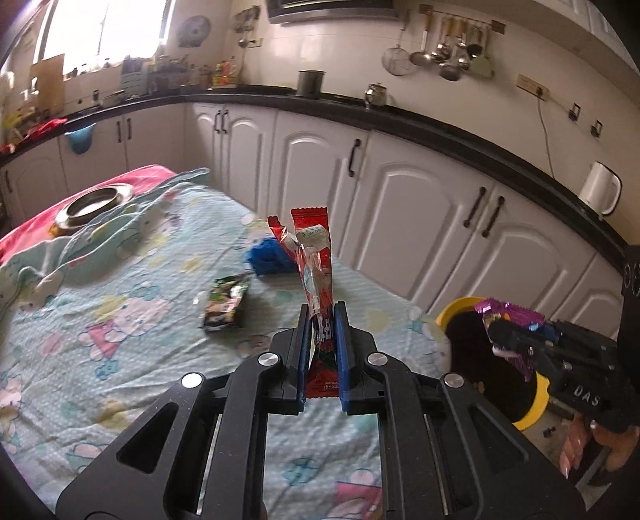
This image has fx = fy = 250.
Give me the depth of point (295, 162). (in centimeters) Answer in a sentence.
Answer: Point (295, 162) lies at roughly 88.4 cm from the camera.
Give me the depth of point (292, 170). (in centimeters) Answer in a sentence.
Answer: Point (292, 170) lies at roughly 90.9 cm from the camera.
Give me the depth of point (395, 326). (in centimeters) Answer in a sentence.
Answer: Point (395, 326) lies at roughly 26.8 cm from the camera.
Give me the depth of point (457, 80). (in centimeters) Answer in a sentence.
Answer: Point (457, 80) lies at roughly 79.7 cm from the camera.
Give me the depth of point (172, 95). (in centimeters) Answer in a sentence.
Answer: Point (172, 95) lies at roughly 123.0 cm from the camera.
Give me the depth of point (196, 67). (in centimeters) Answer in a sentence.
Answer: Point (196, 67) lies at roughly 134.8 cm from the camera.
